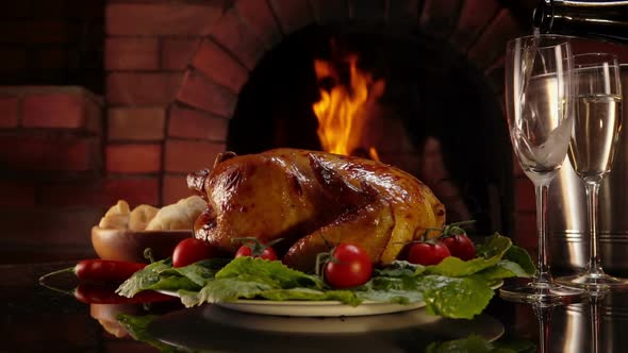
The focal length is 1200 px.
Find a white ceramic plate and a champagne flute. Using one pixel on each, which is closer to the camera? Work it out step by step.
White ceramic plate: at (315, 307), depth: about 89.8 cm
Champagne flute: at (540, 139), depth: about 103.5 cm
Compare the depths: 89.8 < 103.5
Closer to the camera: white ceramic plate
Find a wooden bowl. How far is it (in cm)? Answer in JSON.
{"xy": [135, 244], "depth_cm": 124.3}
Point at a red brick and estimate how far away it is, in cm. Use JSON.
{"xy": [103, 192], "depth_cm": 225.0}
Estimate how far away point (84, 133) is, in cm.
220.7
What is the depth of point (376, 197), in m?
1.00
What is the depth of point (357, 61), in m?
2.37
